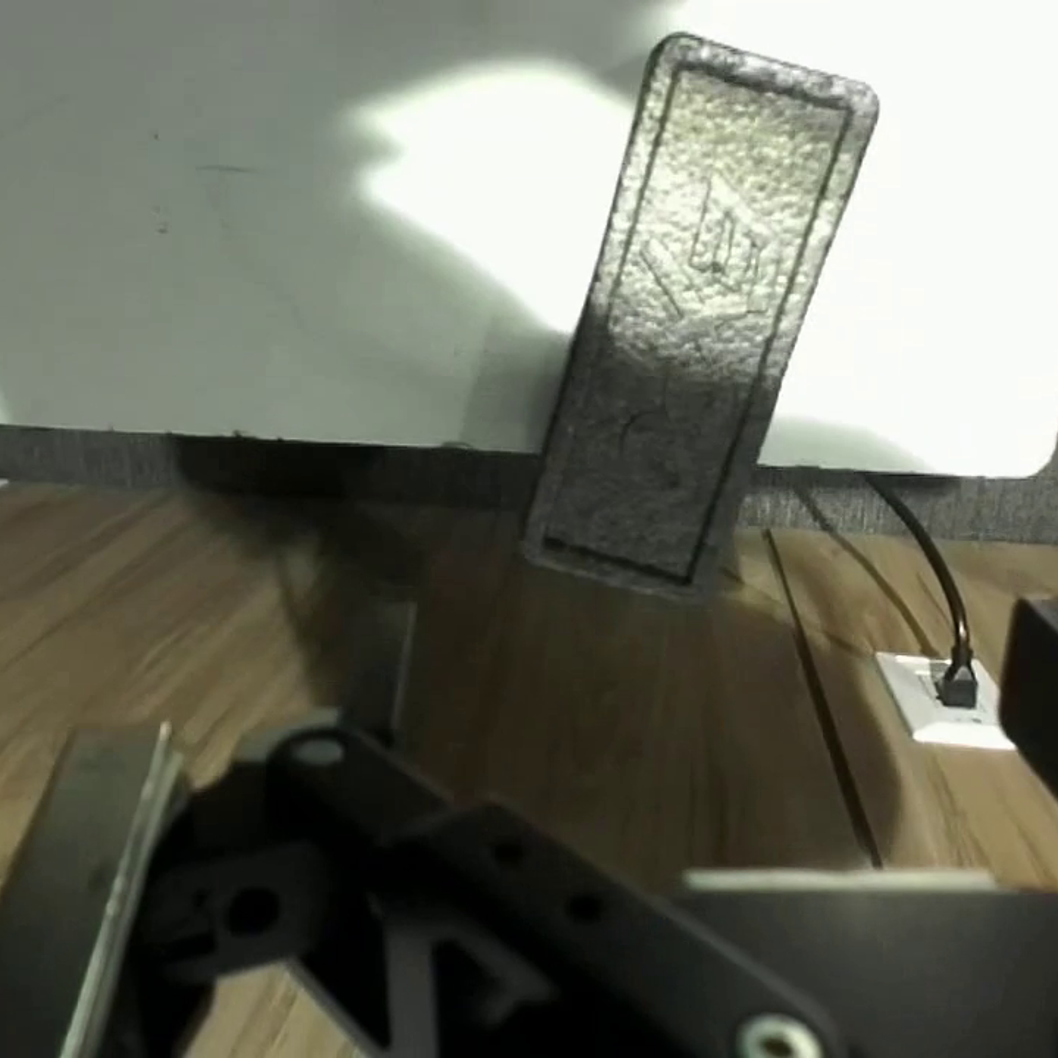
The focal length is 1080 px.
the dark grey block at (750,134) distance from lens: 25.4 cm
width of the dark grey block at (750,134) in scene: 5.1 cm
